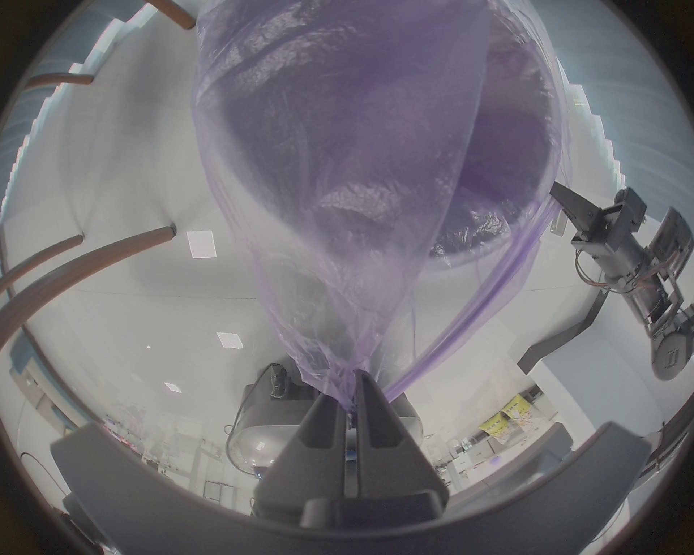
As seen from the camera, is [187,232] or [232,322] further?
[232,322]

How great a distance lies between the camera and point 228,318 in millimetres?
370

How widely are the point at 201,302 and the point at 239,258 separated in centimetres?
15.6

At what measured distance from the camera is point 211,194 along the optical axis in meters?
0.250

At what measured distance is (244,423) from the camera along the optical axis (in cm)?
27.2

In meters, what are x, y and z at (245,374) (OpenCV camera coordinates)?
(-0.290, 0.277, 0.461)

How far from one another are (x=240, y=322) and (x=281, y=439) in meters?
0.254

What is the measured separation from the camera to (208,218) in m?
0.271

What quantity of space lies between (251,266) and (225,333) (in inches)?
8.24

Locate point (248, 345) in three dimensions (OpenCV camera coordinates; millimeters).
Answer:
(-243, 165, 414)

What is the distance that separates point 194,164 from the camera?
226 mm

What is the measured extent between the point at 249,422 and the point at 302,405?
0.109 metres

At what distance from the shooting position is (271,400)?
1.012 ft

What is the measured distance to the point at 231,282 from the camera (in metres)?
0.333

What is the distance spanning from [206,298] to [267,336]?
161 millimetres

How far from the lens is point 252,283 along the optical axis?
0.339 m

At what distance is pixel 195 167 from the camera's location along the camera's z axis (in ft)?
0.748

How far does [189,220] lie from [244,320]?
0.234m

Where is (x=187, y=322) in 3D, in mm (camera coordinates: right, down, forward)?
(-384, 107, 359)

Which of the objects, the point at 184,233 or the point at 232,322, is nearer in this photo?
the point at 184,233

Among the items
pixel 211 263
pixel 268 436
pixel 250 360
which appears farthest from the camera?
pixel 250 360

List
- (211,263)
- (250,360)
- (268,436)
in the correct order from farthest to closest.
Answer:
(250,360), (211,263), (268,436)
